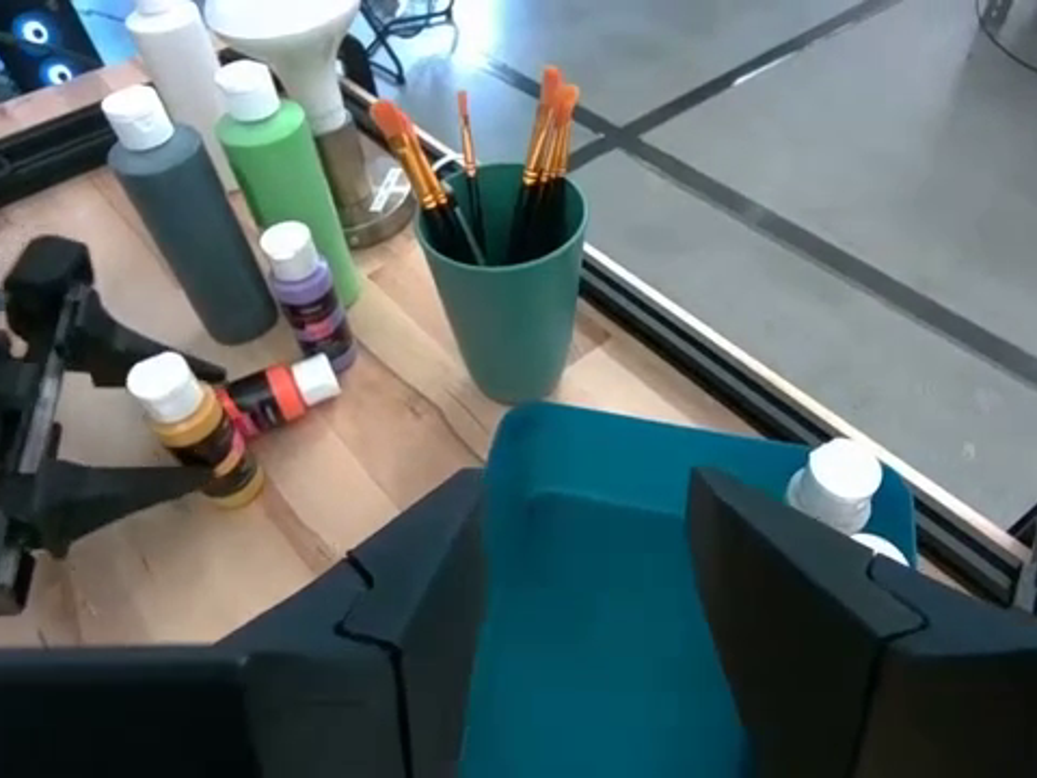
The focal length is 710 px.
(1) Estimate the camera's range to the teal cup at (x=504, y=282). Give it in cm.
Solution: 32.7 cm.
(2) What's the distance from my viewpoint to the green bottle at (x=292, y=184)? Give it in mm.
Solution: 402 mm.
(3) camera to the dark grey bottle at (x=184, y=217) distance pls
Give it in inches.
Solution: 15.6 in.
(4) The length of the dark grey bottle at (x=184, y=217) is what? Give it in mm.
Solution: 162 mm.
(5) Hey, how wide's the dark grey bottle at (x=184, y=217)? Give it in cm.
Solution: 4.6 cm.
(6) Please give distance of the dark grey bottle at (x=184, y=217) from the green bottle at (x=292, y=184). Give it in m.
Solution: 0.063 m.
